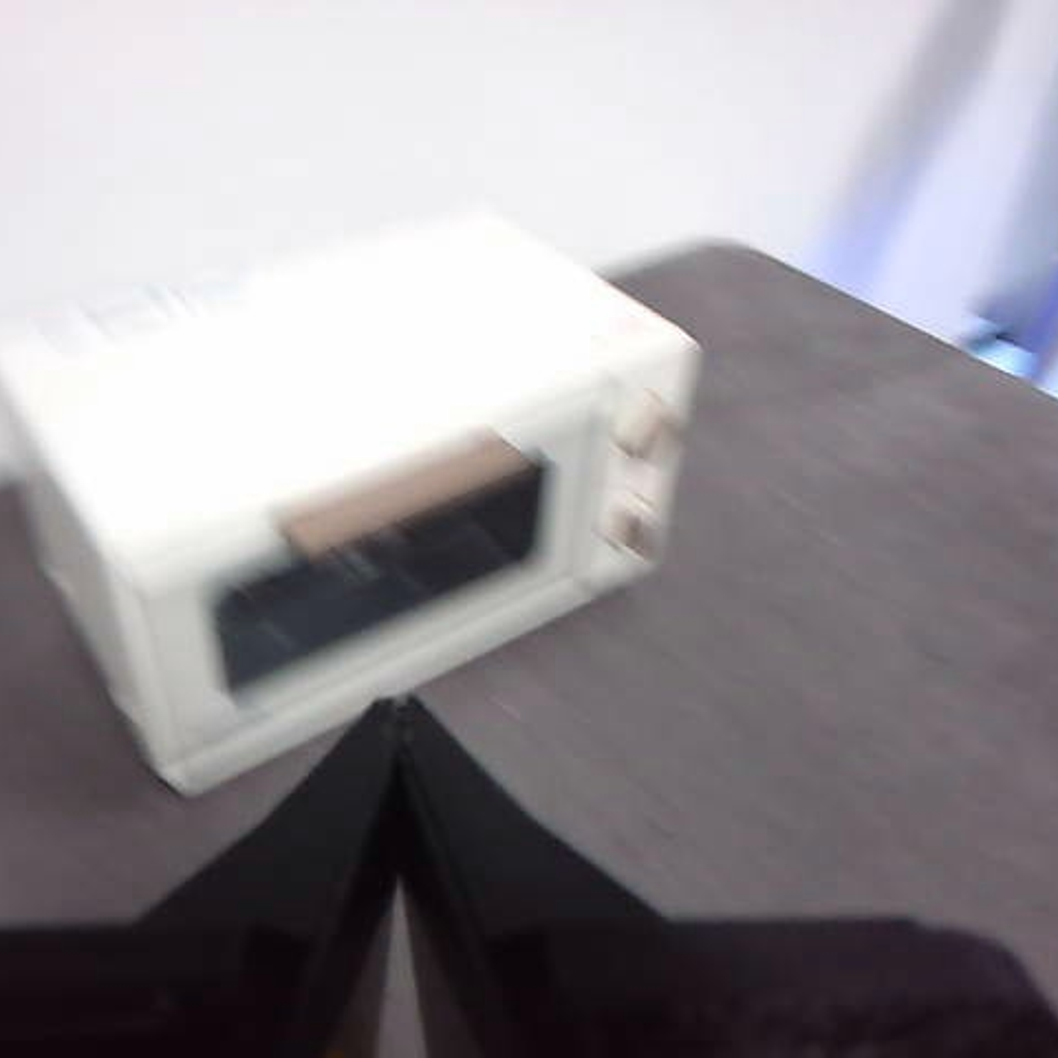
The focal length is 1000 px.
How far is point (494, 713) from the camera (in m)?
0.643
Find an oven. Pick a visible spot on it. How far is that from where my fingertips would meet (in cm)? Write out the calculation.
Where the fingertips would meet: at (403, 770), depth ≈ 12.3 cm
Oven: at (336, 375), depth ≈ 55.5 cm
Ahead = object depth − fingertip depth = 55.5 − 12.3 = 43.2 cm
Right of the fingertips ≈ -3.4 cm
Down from the fingertips ≈ -11.6 cm
Distance = √(ahead² + right² + down²) = √(43.2² + (-3.4)² + (-11.6)²) = 44.9 cm
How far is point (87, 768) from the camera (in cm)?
61.3
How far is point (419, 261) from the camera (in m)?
0.657
